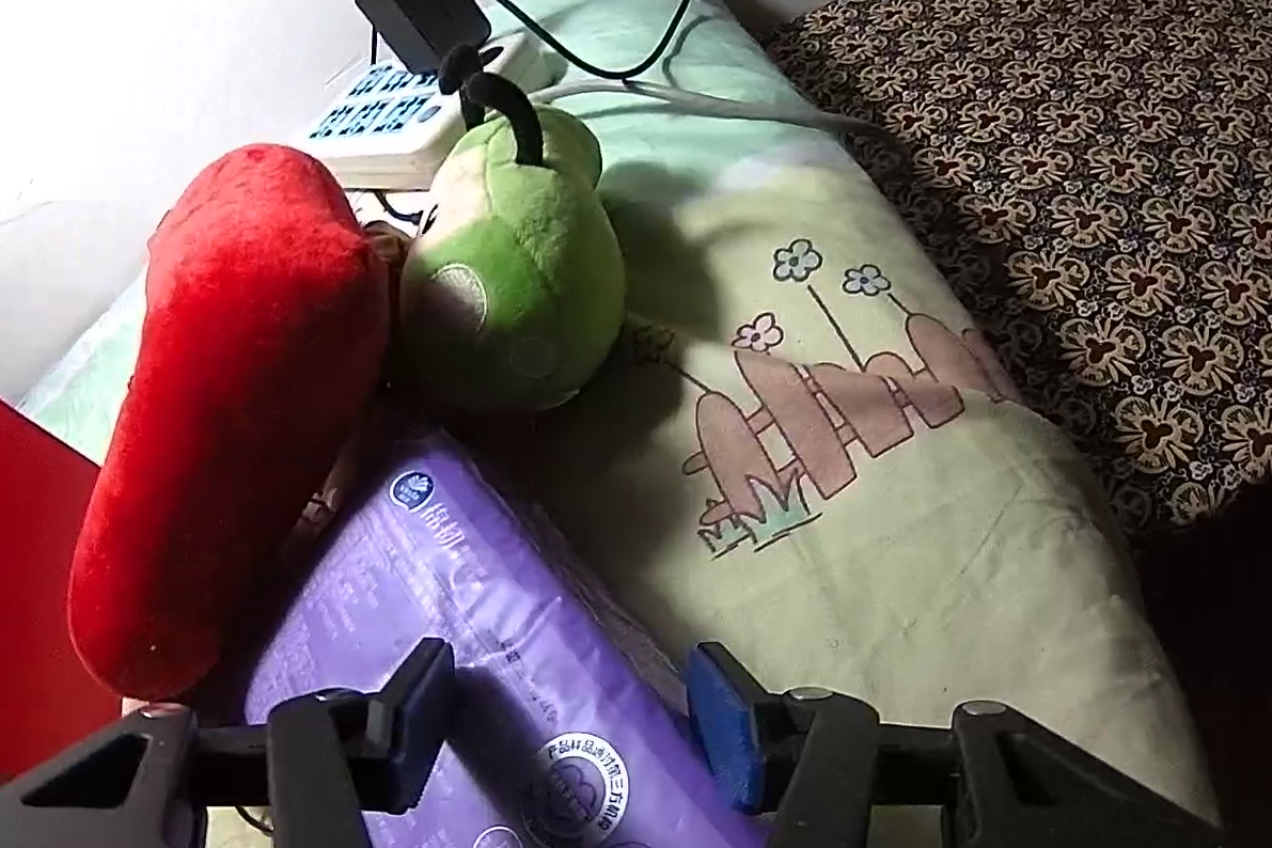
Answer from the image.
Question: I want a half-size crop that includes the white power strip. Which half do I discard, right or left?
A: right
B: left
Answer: A

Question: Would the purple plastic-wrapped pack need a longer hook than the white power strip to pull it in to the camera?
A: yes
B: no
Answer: B

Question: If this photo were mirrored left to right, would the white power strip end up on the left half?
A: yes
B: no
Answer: B

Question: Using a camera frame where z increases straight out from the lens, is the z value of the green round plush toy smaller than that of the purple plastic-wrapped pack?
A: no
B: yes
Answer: A

